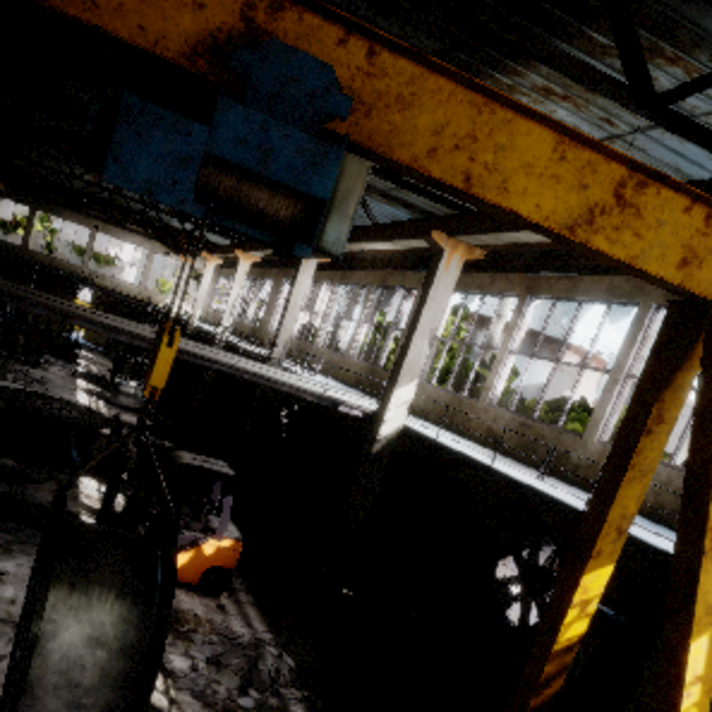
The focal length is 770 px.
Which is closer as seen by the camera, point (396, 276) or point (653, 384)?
point (653, 384)

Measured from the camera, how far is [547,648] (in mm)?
8130

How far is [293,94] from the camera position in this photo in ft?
18.3

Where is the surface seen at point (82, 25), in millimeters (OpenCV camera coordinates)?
(-1740, -2011, 5178)

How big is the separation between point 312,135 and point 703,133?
5458 millimetres

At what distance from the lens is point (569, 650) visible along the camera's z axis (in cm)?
813

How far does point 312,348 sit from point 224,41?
26.4 m

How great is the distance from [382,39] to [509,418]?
41.7 feet

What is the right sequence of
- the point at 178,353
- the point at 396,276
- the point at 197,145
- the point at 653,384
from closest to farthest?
1. the point at 197,145
2. the point at 653,384
3. the point at 178,353
4. the point at 396,276

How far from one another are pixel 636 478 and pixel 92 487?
46.3ft

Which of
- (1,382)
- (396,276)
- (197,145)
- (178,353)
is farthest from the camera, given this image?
(1,382)

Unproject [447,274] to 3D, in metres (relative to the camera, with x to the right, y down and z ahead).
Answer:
(1.73, -1.46, 16.23)

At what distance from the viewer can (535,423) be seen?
1670 centimetres

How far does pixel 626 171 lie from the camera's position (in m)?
6.72

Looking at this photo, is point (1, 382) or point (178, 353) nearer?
point (178, 353)

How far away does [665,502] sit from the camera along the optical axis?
12834 millimetres

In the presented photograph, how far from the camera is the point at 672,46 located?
1056 centimetres

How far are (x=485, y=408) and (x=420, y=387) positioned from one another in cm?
363

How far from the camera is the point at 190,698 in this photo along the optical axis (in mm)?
9529

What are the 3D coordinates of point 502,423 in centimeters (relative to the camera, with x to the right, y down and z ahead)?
(323, 163, 1781)

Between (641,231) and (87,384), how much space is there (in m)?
32.0

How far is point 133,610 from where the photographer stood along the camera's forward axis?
506 cm
